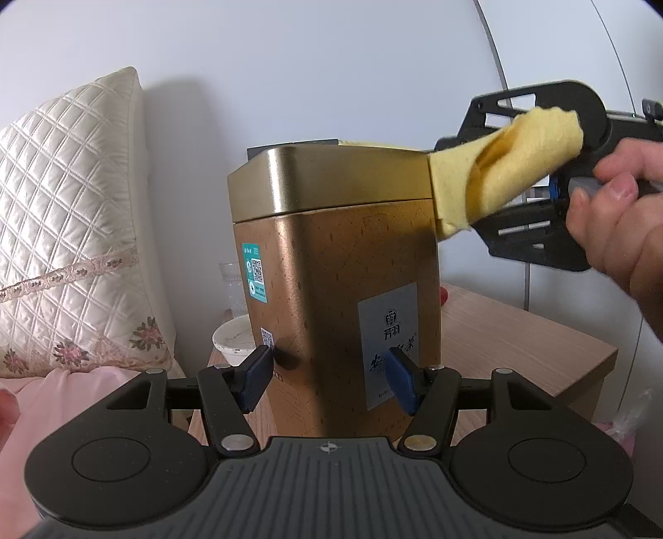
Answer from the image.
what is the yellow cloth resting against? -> the yellow cloth is against the side of the bronze-gold tin, near its lid.
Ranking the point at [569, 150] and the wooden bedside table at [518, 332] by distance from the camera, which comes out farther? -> The wooden bedside table at [518, 332].
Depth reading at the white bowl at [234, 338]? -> 36.5 cm.
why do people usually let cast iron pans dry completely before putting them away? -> leftover moisture can make the iron rust.
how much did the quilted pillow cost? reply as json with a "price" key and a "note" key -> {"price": null, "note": "can't tell the price from the photo"}
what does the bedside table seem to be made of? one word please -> wood
